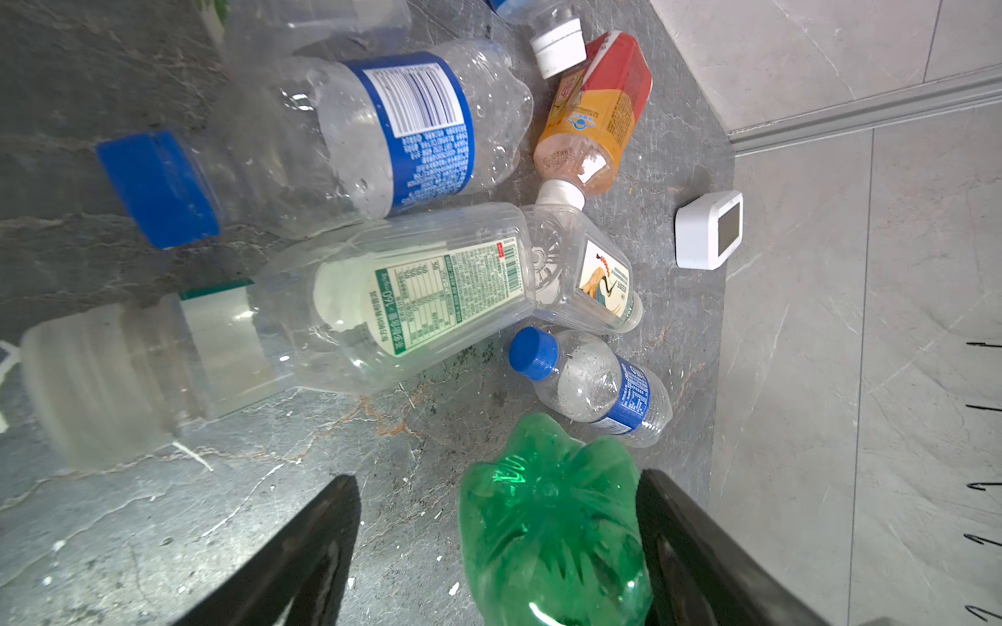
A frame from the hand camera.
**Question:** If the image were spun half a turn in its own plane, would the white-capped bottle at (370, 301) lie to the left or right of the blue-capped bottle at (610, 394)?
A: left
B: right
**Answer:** B

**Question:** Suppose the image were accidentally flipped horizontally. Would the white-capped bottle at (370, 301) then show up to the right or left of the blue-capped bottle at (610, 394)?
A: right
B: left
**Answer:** A

